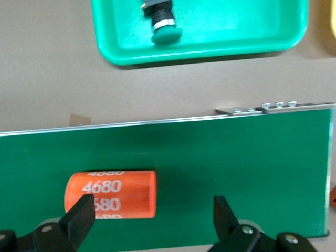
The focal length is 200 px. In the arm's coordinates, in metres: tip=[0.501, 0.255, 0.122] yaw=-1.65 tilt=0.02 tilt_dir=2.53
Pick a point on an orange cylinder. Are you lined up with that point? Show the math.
Orange cylinder: at (111, 192)
Where the gripper would land: (159, 174)
Gap right in the image: about -0.045 m
Gap up in the image: about -0.006 m
Image right, in the arm's axes = (cos(yaw), sin(yaw)) = (cos(-1.65), sin(-1.65)) = (-0.079, -0.997)
Image up, in the arm's axes = (-sin(yaw), cos(yaw)) = (0.997, -0.079)
Move = gap right * image right + gap up * image up = -0.045 * (-0.079, -0.997) + (-0.006) * (0.997, -0.079) = (-0.002, 0.045) m
New position = tip + move = (0.501, 0.255) + (-0.002, 0.045) = (0.499, 0.300) m
Length of the move = sqrt((-0.002)^2 + 0.045^2) = 0.045 m
Lined up (within 0.02 m)? 0.045 >= 0.02, so no
